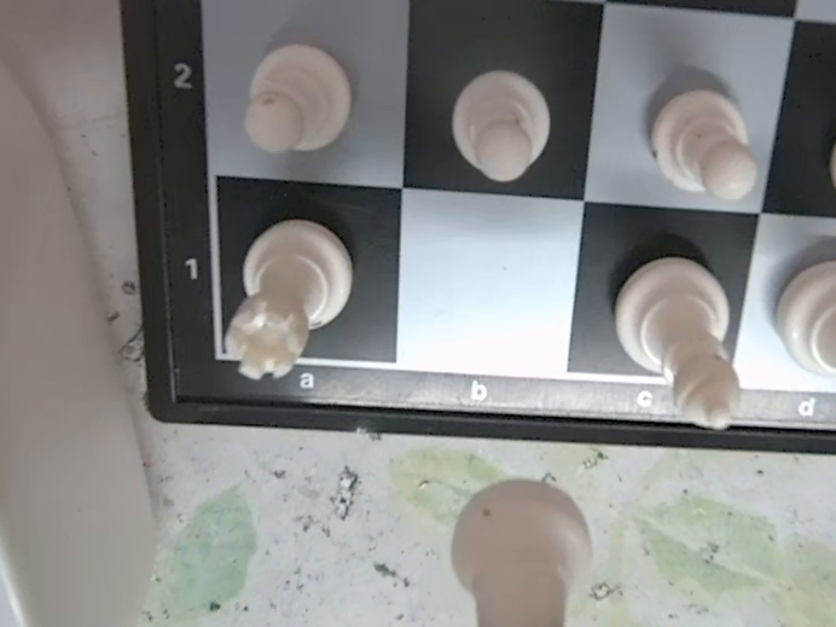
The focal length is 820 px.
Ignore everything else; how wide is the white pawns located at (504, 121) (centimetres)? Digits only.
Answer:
1.6
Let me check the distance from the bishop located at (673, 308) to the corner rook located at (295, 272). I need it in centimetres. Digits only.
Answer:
6.3
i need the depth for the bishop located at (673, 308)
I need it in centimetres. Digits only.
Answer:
13.8
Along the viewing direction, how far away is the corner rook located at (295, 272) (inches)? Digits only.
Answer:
5.3
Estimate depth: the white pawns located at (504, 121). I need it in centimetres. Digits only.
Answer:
13.0
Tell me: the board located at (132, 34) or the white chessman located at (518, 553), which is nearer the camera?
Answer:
white chessman
